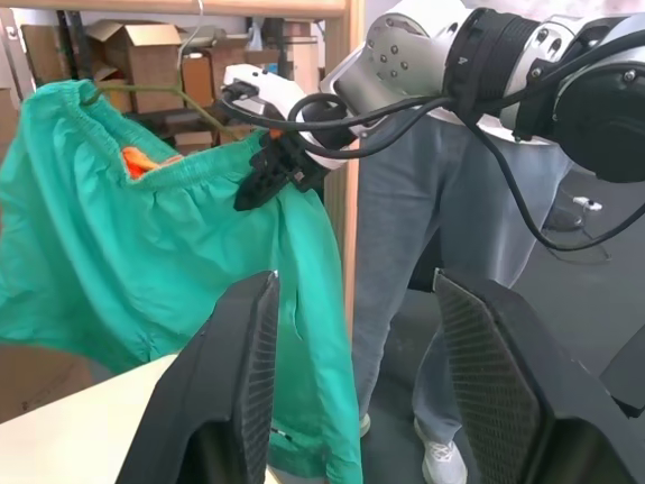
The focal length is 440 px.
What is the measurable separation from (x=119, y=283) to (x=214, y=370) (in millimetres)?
451

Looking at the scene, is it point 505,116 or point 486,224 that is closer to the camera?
point 505,116

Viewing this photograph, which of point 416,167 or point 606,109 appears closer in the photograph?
point 606,109

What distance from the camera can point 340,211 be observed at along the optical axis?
1.728 ft

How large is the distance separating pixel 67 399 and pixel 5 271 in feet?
0.712

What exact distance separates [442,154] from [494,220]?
0.145 m

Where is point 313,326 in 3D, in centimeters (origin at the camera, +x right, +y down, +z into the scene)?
(-0.9, 8.3, 43.2)

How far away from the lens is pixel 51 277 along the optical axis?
51.2cm

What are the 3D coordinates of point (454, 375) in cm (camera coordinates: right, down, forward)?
(2.9, 3.0, 9.8)

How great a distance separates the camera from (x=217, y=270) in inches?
18.36

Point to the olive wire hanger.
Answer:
[148, 89]

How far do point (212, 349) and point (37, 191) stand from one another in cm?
49.0

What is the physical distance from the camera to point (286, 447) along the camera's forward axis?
520 mm

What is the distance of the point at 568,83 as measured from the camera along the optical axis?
0.229 m

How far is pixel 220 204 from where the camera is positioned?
0.436 m

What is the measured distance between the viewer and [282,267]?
0.442 metres

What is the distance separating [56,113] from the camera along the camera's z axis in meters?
0.435

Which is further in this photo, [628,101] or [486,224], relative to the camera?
[486,224]
